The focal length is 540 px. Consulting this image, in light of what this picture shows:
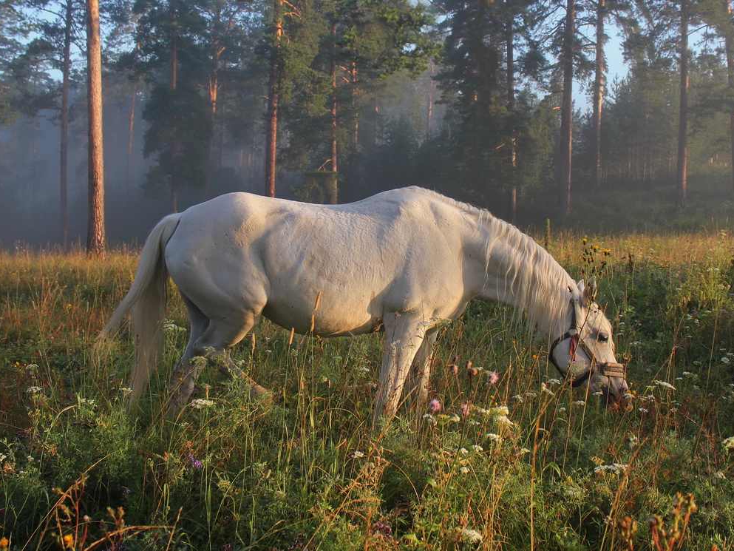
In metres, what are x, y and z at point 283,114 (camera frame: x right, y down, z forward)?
(-3.94, -7.61, 25.80)

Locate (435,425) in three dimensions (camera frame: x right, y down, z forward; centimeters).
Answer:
(35, 77, 278)

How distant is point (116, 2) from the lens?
29.2 metres

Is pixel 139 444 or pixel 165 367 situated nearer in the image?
pixel 139 444

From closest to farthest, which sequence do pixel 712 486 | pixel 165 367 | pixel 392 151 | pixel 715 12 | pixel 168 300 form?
pixel 712 486 < pixel 165 367 < pixel 168 300 < pixel 715 12 < pixel 392 151

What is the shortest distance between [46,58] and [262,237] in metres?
30.0

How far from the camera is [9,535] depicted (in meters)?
2.31

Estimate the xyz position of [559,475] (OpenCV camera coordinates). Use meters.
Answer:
(1.01, 1.04, 2.82)

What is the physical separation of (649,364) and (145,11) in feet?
106

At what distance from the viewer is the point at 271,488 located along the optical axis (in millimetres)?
2313

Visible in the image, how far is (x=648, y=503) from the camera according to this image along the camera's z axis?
8.27ft

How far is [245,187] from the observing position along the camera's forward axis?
47.7m

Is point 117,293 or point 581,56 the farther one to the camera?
point 581,56

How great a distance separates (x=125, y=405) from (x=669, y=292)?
18.9 ft

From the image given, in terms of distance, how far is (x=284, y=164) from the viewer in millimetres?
26484

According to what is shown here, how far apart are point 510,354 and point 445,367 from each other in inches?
36.5

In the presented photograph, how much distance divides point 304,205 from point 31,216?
5809cm

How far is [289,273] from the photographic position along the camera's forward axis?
12.2 ft

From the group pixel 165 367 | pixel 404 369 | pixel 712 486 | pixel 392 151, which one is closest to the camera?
pixel 712 486

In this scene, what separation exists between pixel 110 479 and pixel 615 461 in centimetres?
249

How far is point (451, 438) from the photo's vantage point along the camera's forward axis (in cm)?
265

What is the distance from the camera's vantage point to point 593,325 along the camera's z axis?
394 centimetres

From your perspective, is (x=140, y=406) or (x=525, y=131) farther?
(x=525, y=131)
